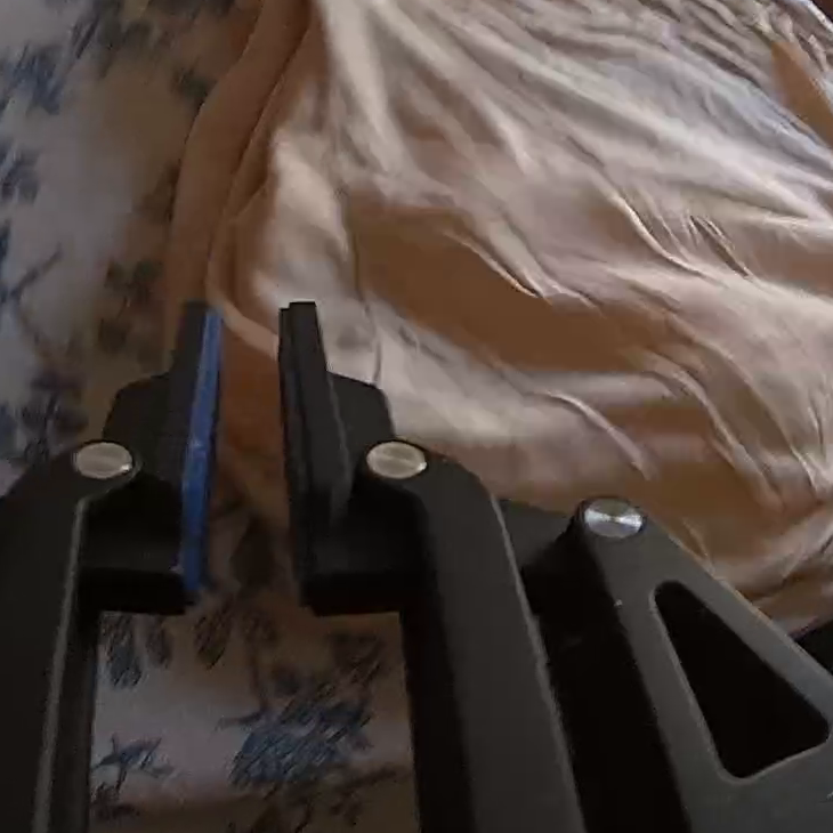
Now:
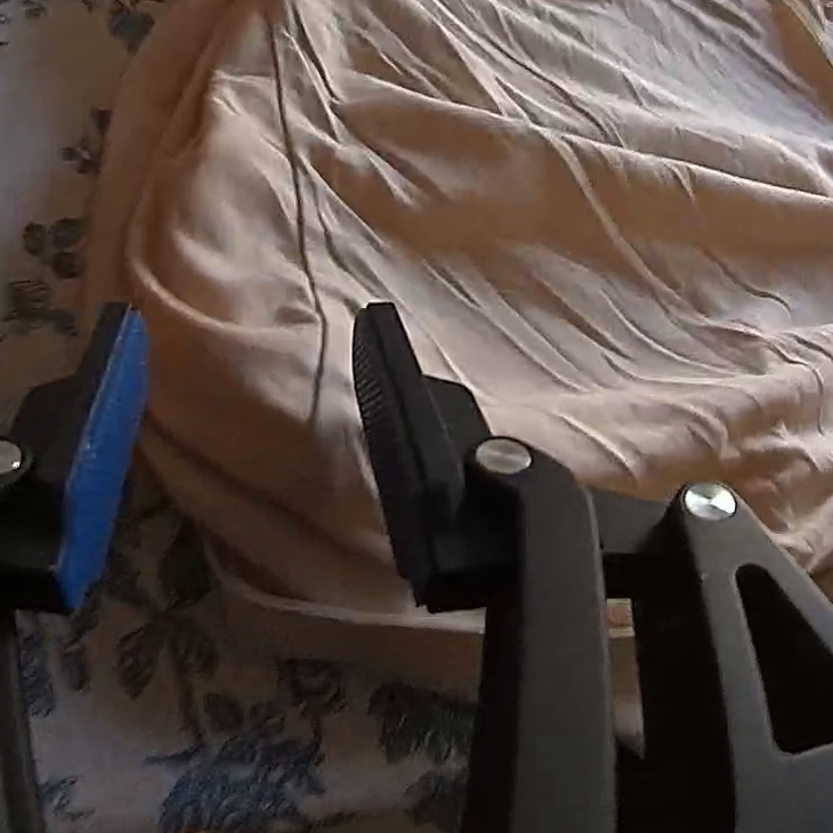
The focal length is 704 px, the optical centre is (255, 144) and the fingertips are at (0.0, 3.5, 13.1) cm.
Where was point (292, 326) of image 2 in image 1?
[350, 354]
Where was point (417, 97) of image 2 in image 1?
[451, 150]
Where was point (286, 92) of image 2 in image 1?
[339, 148]
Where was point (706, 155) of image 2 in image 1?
[709, 198]
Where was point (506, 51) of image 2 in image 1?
[528, 106]
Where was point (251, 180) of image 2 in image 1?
[312, 228]
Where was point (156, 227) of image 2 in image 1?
[231, 270]
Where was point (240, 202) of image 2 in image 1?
[304, 247]
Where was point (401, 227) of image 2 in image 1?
[440, 266]
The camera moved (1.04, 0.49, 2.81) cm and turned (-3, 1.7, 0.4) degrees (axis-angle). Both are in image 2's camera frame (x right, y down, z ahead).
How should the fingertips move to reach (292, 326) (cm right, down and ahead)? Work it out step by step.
Match in image 1: (350, 354)
Lens distortion: small
Corrected for the turn = (350, 354) rotated by (3, -1.7, -0.4) degrees = (329, 313)
Disparity in x = 329 - 292 = 37 px
Pixels from centre = 329 - 255 = 74 px
Depth = (focal length * move right - pixels from centre * move ahead) / disparity = (704 * 1.04 - 74 * 2.81) / 37 = (732.16 - 207.94) / 37 = 524.22 / 37 = 14.2 cm
Right of the camera = (x - centre x) * depth / focal length = (292 - 255) * 14.2 / 704 = 0.7 cm
Down from the camera = (y - centre y) * depth / focal length = (326 - 144) * 14.2 / 704 = 3.7 cm
Offset = (right, down, depth) - fingertips = (0.7, 3.7, 14.2) - (0.0, 3.5, 13.1) = (0.7, 0.2, 1.1) cm
Between the fingers? maybe
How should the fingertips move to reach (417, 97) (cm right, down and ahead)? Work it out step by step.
Match in image 1: (451, 150)
Lens distortion: too large to triangulate
Depth by eye ~ 20.5 cm
Right of the camera = (x - centre x) * depth / focal length = (417 - 255) * 20.5 / 704 = 4.7 cm
Down from the camera = (y - centre y) * depth / focal length = (97 - 144) * 20.5 / 704 = -1.4 cm
Offset = (right, down, depth) - fingertips = (4.7, -1.4, 20.5) - (0.0, 3.5, 13.1) = (4.7, -4.9, 7.4) cm
Between the fingers? no
